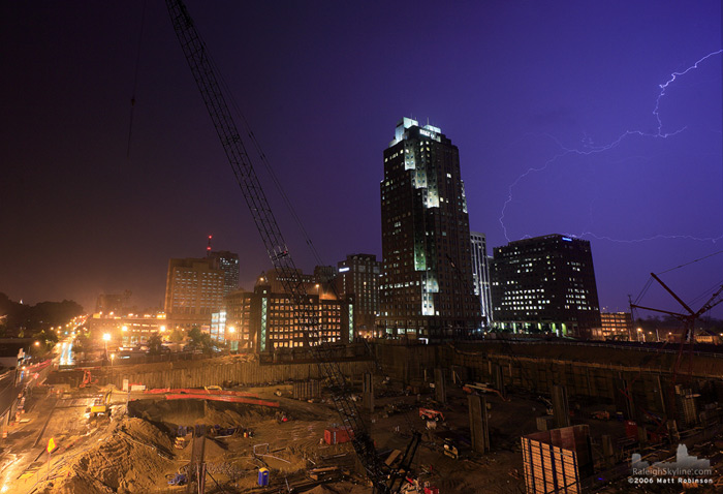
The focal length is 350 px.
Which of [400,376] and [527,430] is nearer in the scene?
[527,430]

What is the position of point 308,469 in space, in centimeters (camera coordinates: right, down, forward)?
(-437, 1828, 2858)

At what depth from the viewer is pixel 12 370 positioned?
174 ft

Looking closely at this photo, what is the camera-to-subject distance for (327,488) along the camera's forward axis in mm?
24875

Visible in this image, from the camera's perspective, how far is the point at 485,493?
24734 millimetres

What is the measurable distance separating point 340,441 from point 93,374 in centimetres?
4308

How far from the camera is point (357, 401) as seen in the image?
184 ft

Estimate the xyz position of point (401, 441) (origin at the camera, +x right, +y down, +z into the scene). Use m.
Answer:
(4.13, 20.23, 36.16)

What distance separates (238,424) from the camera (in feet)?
138

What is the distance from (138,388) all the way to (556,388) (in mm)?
52669

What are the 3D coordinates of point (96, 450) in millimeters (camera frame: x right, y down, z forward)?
(-19696, 15088, 25875)

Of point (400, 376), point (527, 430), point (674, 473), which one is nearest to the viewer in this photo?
point (674, 473)

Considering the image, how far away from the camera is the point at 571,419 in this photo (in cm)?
4225

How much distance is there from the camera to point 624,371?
48438mm

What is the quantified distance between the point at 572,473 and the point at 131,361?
218 feet

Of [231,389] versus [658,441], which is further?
[231,389]

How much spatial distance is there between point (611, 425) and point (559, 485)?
29307 mm

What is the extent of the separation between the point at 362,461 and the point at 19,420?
35322mm

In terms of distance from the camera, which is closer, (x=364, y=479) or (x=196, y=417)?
(x=364, y=479)

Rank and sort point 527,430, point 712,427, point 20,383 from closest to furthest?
1. point 712,427
2. point 527,430
3. point 20,383

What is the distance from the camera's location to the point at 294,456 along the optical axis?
1237 inches

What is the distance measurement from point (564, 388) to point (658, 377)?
1909cm

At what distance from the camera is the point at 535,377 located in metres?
59.4
